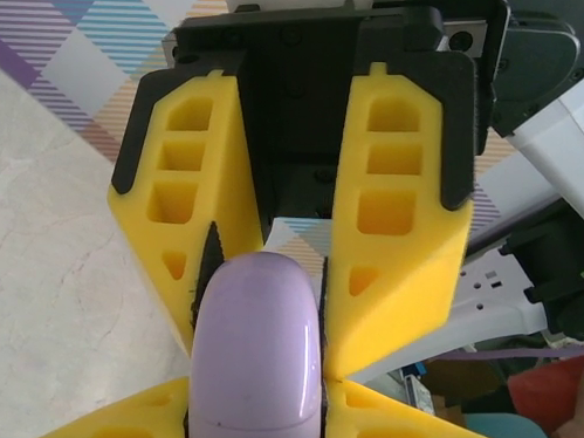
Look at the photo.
### Estimate depth: pixel (369,378).
a. 43 cm
b. 64 cm
a

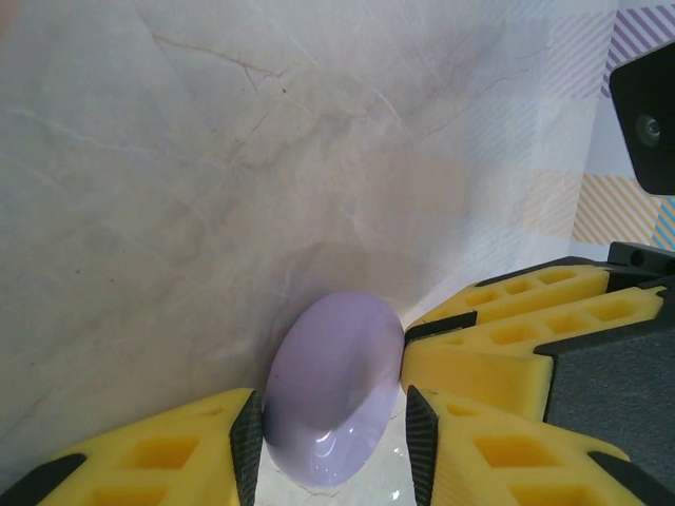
### Estimate depth: pixel (249,385).
a. 75 cm
b. 10 cm
c. 19 cm
d. 38 cm
b

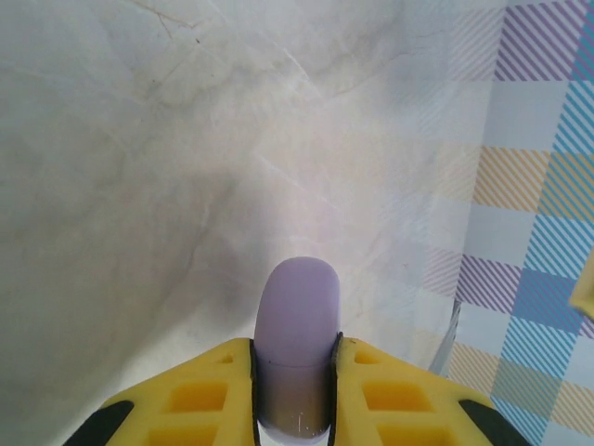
### Estimate depth: pixel (358,217).
a. 7 cm
b. 19 cm
c. 12 cm
d. 30 cm
b

